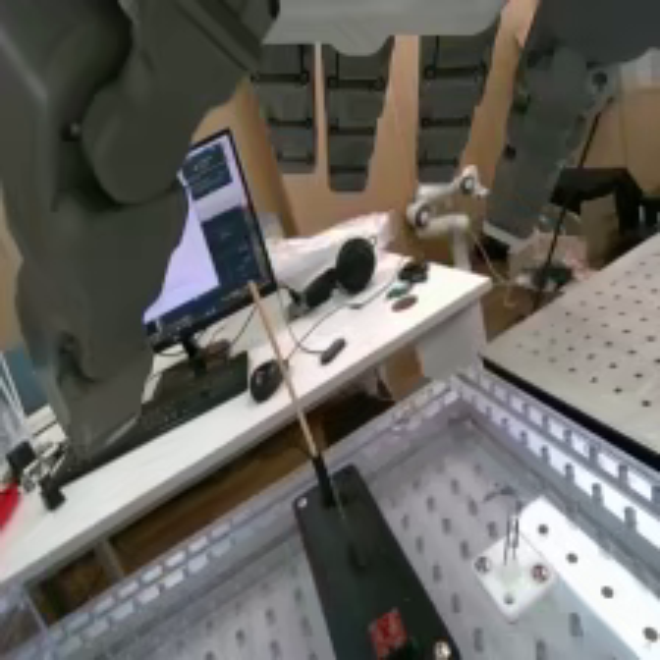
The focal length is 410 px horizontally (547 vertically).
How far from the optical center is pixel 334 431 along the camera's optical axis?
1.175 meters

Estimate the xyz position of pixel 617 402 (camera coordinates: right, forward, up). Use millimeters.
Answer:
(252, 356, -49)

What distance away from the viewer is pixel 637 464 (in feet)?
0.985

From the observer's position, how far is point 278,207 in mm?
2729

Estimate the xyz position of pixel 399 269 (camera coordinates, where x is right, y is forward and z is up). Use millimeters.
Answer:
(173, 1077, 119)

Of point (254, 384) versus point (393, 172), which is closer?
point (254, 384)

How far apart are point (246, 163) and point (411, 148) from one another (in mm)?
1124

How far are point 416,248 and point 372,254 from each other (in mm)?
1913

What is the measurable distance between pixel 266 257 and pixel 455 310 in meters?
0.482

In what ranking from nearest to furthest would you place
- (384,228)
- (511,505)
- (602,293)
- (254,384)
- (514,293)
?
(511,505), (602,293), (254,384), (384,228), (514,293)

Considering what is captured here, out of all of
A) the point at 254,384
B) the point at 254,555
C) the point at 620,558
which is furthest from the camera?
the point at 254,384

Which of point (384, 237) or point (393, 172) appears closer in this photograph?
point (384, 237)

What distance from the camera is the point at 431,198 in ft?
8.810

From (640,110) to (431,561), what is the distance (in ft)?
9.350

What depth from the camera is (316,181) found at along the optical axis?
2582 millimetres

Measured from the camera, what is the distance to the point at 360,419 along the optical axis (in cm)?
116.2

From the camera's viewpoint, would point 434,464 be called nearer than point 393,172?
Yes

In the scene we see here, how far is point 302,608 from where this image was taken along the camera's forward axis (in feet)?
1.030

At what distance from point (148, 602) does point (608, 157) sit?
3.101 meters

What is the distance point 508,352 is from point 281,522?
301 millimetres

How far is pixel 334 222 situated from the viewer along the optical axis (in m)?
2.657

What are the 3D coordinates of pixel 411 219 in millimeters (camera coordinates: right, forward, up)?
(512, 2698, 550)

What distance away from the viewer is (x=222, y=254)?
40.04 inches
